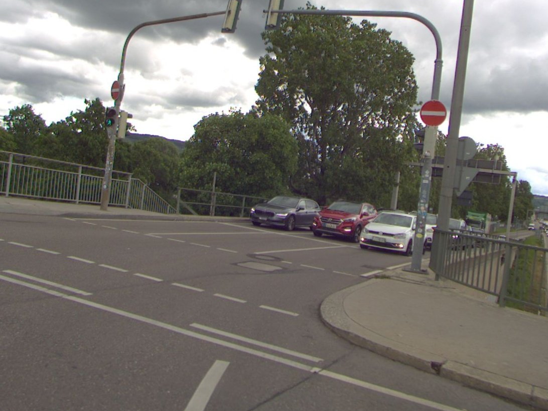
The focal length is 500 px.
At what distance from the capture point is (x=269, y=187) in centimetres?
3152

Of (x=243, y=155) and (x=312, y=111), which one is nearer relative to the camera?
(x=243, y=155)

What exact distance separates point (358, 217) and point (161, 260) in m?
12.3

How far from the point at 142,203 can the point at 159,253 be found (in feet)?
46.3

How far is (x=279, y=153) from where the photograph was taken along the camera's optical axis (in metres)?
31.5

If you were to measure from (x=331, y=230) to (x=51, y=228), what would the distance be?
11.0m

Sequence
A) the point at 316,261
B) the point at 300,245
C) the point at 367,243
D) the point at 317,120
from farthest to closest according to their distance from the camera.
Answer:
1. the point at 317,120
2. the point at 367,243
3. the point at 300,245
4. the point at 316,261

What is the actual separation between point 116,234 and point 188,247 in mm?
1953

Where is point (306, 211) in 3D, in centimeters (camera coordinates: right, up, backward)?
(145, -26, -2226)

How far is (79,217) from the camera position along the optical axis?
46.5ft

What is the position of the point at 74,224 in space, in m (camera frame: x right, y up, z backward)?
(-5.05, -0.46, -12.48)

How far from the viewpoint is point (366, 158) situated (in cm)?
4804

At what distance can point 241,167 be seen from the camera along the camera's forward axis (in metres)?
32.5

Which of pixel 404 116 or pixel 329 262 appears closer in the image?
pixel 329 262

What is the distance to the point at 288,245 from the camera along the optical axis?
1482 cm

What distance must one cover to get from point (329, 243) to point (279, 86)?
2784 cm

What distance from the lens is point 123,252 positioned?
920 cm

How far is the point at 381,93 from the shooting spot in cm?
4155

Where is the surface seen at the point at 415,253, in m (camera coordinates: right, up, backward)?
(5.36, -1.74, -18.84)

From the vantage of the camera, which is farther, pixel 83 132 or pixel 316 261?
pixel 83 132

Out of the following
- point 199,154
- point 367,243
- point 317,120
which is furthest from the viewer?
point 317,120

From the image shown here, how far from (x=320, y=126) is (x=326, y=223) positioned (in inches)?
1123

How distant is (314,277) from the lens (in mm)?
9505
